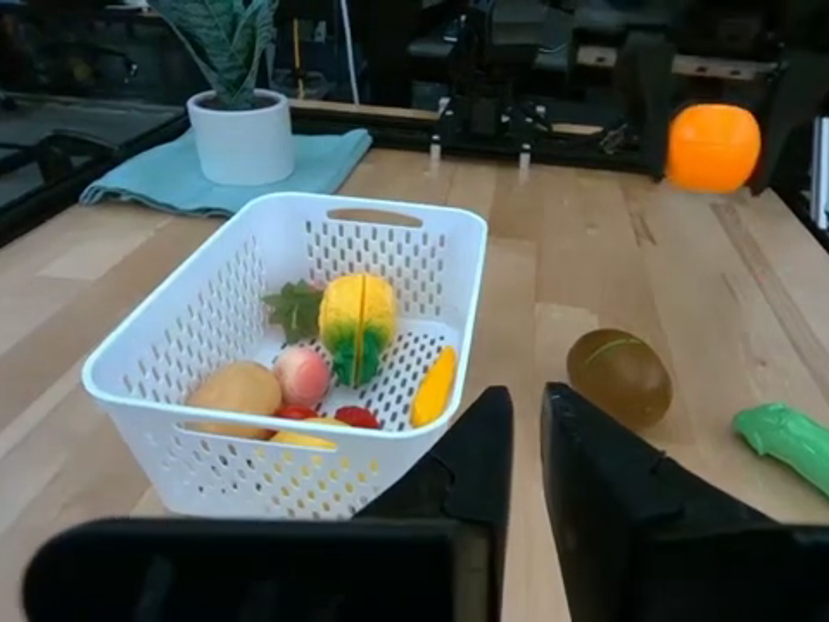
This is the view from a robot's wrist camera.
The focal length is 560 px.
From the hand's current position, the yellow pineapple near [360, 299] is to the left.
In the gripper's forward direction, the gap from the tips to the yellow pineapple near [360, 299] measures 22.3 cm.
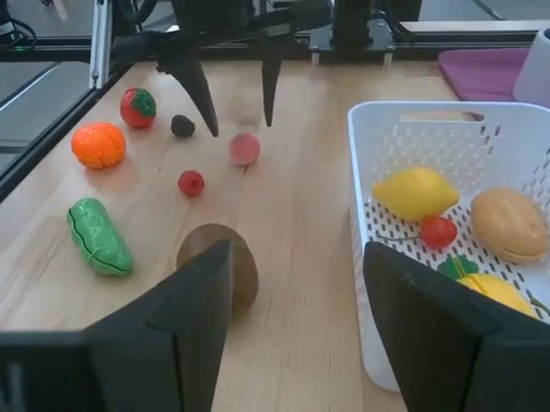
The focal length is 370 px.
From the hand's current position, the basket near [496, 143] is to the right.
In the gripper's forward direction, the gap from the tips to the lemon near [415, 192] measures 17.5 cm.
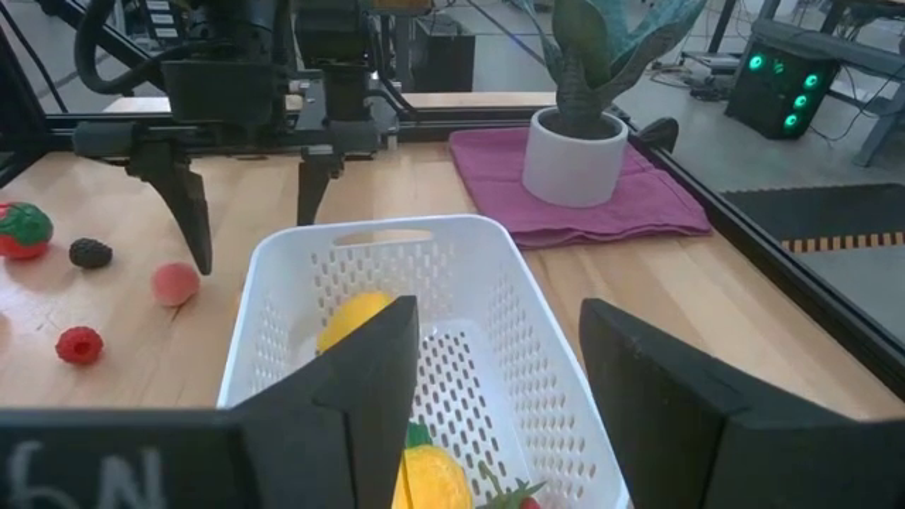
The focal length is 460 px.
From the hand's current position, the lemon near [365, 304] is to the left.
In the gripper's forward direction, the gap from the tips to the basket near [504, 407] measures 13.4 cm.
